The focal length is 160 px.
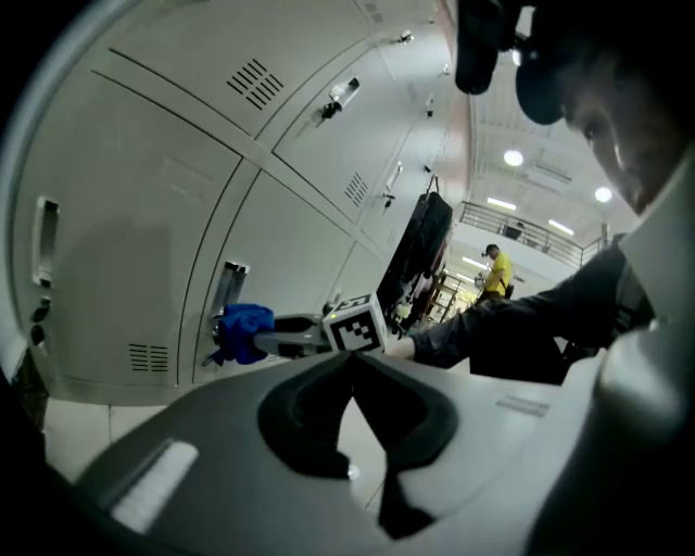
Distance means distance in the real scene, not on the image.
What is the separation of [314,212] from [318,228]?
0.037 metres

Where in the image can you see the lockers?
(163, 206)

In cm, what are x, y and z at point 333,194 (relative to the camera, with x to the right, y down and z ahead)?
(-3.1, -17.1, 32.4)

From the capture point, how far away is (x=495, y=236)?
3.594m

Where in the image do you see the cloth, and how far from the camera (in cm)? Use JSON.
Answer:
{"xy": [245, 331], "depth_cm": 19.8}

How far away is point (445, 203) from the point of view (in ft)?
4.539

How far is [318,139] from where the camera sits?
0.241 metres

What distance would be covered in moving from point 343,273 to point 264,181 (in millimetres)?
306

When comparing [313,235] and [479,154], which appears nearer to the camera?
[313,235]

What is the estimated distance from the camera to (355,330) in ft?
0.638

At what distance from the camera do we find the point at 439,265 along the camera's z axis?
147.3 cm

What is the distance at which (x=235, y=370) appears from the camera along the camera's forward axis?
292mm

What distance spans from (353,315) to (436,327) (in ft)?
0.632

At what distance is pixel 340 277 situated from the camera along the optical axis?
18.13 inches

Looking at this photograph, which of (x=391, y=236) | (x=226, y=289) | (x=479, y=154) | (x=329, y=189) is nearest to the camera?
(x=226, y=289)

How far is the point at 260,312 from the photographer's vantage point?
22.8 centimetres

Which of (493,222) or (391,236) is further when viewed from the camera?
(493,222)

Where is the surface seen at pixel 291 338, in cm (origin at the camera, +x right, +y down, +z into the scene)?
(-7.8, 8.6, 20.9)

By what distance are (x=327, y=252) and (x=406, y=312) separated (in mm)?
1244
